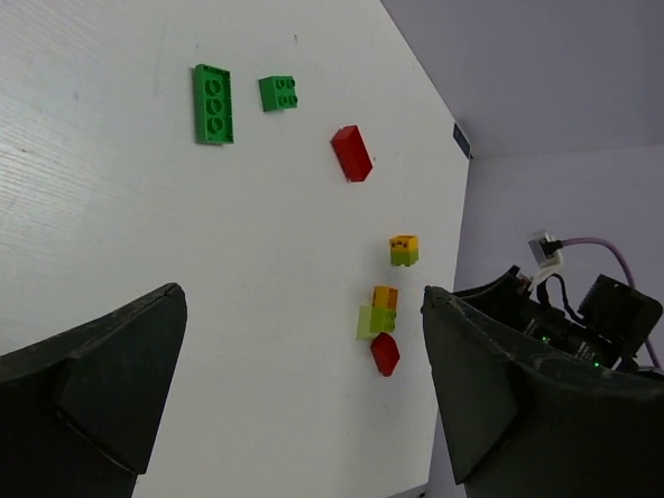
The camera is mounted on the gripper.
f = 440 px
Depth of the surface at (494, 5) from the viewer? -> 59 centimetres
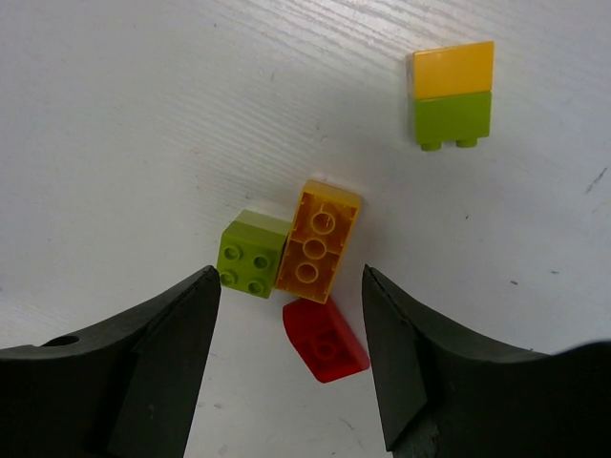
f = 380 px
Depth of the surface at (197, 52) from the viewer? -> 20 centimetres
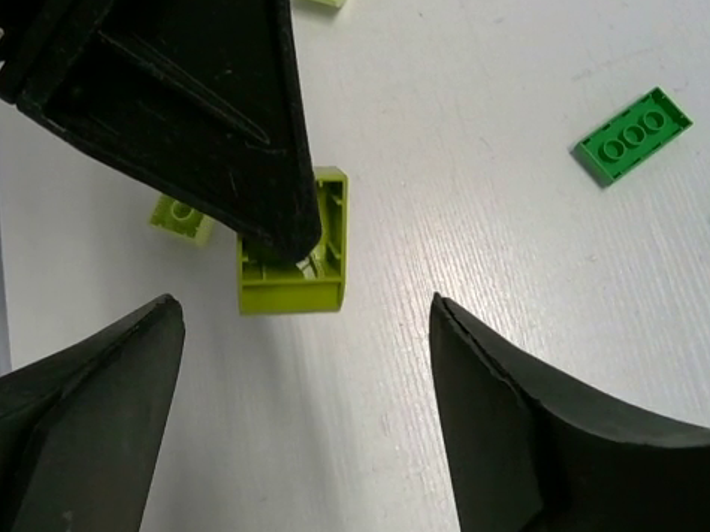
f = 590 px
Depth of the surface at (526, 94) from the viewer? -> 37 centimetres
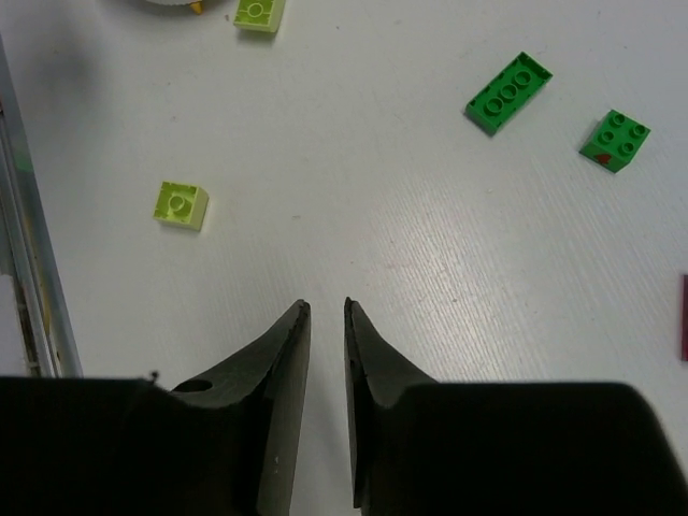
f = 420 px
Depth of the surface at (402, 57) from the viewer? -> 35 centimetres
